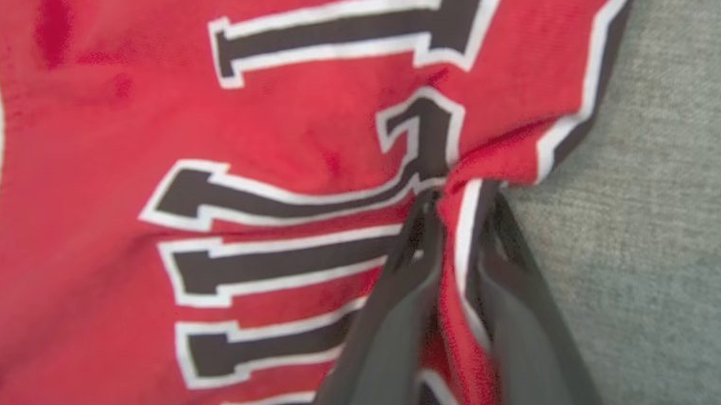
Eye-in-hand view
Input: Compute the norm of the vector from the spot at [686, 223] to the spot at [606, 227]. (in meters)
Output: Close to 0.014 meters.
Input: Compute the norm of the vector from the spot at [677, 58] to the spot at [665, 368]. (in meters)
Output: Close to 0.059 meters.
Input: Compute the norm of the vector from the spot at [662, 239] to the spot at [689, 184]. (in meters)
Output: Close to 0.012 meters.
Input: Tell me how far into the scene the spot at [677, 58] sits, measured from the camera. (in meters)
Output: It's about 0.080 meters away.
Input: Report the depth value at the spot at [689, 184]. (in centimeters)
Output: About 7.9 centimeters from the camera.
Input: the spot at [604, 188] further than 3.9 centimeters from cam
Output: Yes.
